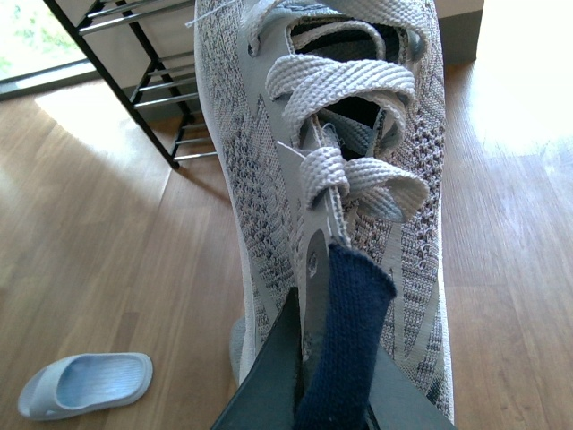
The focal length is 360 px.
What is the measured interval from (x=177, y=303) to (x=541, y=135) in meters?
0.764

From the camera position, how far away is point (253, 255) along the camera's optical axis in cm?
11.8

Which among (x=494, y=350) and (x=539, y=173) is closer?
(x=494, y=350)

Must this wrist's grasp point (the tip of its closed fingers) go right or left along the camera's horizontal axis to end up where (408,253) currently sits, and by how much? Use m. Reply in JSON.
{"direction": "right", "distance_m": 0.027}

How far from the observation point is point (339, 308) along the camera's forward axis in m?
0.064

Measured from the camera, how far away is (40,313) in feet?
2.445

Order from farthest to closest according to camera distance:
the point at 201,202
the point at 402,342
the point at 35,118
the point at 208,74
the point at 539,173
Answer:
the point at 35,118
the point at 201,202
the point at 539,173
the point at 208,74
the point at 402,342

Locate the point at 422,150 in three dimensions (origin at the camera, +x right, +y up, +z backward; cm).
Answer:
(4.1, 2.1, -10.8)

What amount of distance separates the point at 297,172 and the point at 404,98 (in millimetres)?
36

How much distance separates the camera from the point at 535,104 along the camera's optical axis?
2.388ft

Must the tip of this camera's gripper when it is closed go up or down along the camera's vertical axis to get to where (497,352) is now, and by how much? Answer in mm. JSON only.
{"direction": "down", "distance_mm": 163}

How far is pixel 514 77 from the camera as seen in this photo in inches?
31.00

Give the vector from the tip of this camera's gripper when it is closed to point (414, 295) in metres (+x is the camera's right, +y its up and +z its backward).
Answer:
(0.029, 0.001, -0.001)

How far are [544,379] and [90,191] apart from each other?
3.405 ft

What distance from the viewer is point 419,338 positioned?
0.330 feet

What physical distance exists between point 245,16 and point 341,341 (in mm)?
105

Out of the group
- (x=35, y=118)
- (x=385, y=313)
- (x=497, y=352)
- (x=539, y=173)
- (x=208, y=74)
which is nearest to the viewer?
(x=385, y=313)

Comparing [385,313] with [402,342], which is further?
[402,342]

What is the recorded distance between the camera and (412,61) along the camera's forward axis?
3.96 inches

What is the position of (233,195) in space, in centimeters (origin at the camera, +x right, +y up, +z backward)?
(-1.9, 0.9, -12.9)

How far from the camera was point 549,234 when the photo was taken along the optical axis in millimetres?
567

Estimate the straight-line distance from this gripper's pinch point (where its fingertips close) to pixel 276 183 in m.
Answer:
0.034

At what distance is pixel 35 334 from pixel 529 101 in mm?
1122

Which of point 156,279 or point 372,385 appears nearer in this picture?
point 372,385

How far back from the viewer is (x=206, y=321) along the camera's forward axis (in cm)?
63.2

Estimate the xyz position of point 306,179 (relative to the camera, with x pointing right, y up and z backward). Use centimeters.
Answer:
(0.4, 0.8, -7.2)

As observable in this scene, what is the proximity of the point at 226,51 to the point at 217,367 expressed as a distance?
55.3 centimetres
